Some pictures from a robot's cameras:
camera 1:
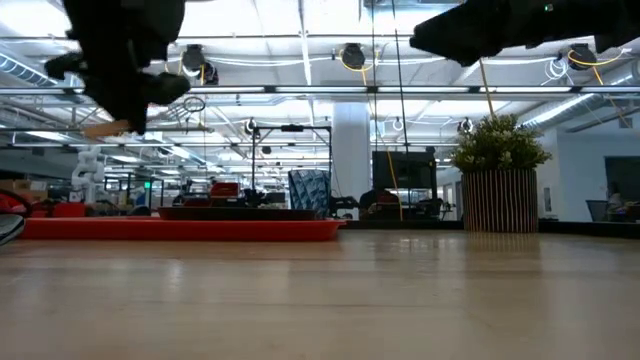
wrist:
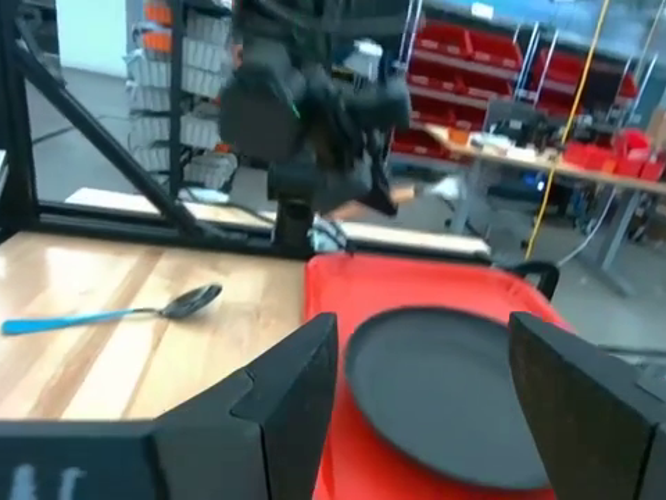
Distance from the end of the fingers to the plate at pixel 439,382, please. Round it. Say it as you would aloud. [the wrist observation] thirty-six centimetres
